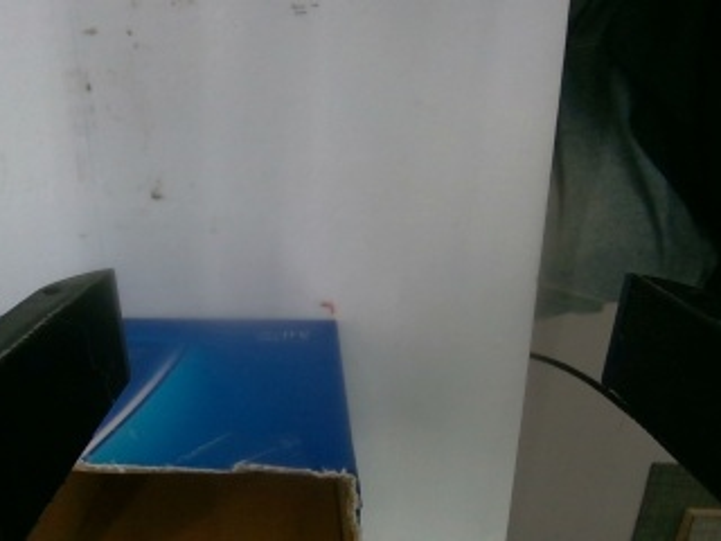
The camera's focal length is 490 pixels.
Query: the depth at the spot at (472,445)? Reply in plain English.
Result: I'd estimate 14.9 inches.
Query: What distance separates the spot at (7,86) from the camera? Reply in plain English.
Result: 11.0 inches from the camera.
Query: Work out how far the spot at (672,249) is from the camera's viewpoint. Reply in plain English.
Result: About 17.2 inches from the camera.
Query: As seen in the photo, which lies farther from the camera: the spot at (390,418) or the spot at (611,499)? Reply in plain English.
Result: The spot at (611,499).
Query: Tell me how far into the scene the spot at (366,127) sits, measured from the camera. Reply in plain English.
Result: About 12.2 inches from the camera.
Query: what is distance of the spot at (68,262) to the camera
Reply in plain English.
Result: Estimated at 12.3 inches.
